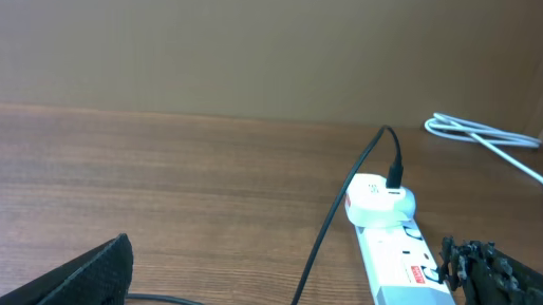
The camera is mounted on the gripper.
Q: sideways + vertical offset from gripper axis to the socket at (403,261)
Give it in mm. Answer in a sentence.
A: The planar move that aligns the end effector with the socket at (403,261) is 95 millimeters to the right and 168 millimeters down.
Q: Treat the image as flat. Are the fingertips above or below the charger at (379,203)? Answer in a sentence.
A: The fingertips appear below the charger at (379,203) in the image.
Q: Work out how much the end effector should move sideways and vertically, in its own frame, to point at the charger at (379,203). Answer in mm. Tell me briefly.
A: Go 82 millimeters to the right and 140 millimeters down.
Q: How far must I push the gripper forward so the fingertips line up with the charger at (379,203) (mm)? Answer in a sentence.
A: Moving straight along its axis, the tool tip reaches the level of the charger at (379,203) after 215 millimeters.
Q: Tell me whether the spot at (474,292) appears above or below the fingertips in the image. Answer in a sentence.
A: In the image, the spot at (474,292) is below the fingertips.
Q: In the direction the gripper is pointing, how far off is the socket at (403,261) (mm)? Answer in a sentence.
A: Looking down the gripper's axis, the fingertips are behind the socket at (403,261) by 165 millimeters.
